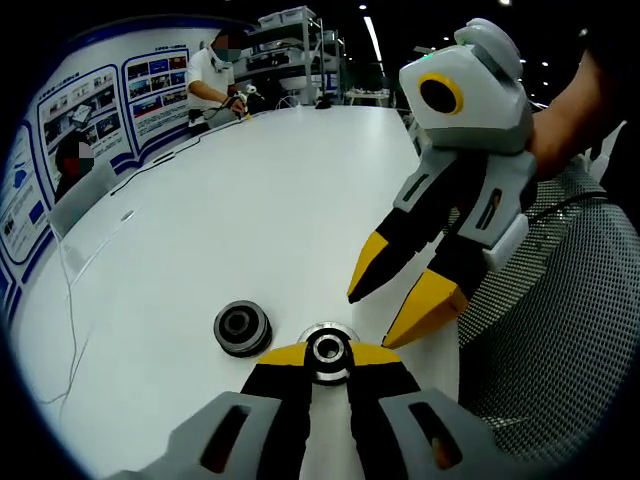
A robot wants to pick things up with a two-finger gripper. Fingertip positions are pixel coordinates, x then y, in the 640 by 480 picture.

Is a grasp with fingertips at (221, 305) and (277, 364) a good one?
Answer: Yes

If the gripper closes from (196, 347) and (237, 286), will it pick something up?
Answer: No

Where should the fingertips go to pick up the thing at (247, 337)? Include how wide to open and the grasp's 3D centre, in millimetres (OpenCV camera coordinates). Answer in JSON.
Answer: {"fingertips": [[213, 358], [275, 307]], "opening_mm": 67, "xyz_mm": [-62, 67, 145]}

